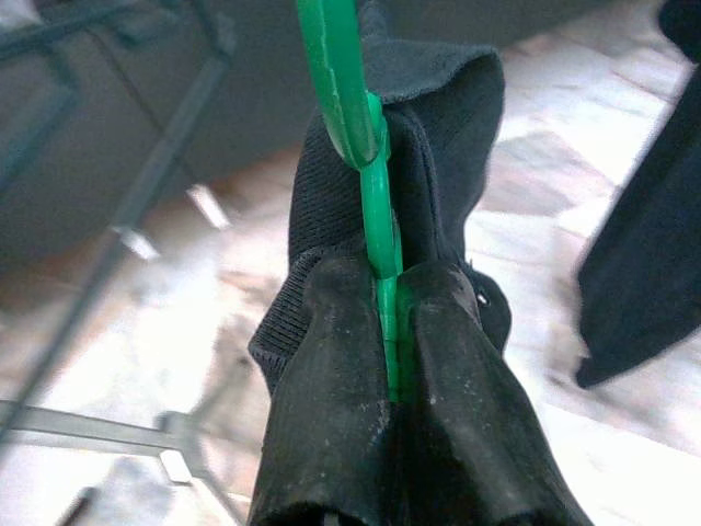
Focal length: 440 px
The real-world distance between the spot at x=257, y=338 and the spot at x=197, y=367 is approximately 87.1cm.
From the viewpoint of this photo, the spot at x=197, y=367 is 91.2cm away.
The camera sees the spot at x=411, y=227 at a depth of 10.4cm.
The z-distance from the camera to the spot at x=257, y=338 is 11.3cm.
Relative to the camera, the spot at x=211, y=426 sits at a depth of 83.5cm.
